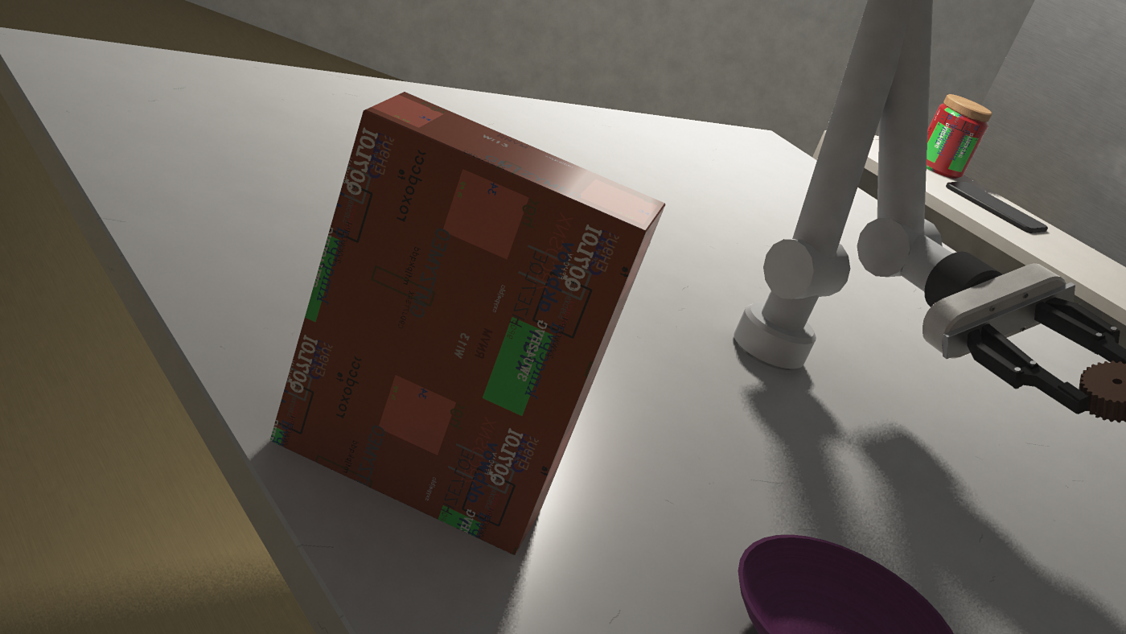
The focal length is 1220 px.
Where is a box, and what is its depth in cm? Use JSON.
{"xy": [459, 316], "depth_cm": 69.7}
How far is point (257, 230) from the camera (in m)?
1.014
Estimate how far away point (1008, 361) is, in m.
0.960
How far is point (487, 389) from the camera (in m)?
0.708
